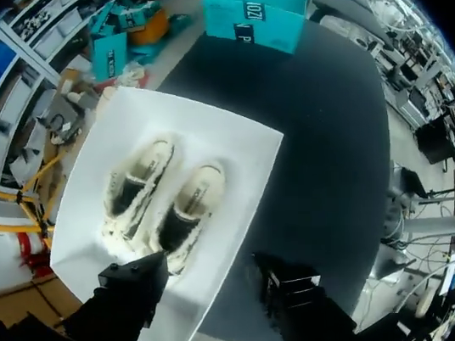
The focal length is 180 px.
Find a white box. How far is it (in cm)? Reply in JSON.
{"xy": [209, 132], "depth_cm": 31.3}
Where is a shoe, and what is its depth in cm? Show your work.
Location: (173, 235)
Endpoints: (169, 205), (205, 225)
Size in the image = √((205 − 169)² + (225 − 205)²) = 41 px
True size ≈ 6.6 cm
Depth = focal length × true size ÷ size in the image = 180 × 6.6 ÷ 41 = 29.0 cm
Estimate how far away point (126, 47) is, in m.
1.06
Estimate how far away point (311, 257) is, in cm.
31.1
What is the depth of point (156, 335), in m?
0.23
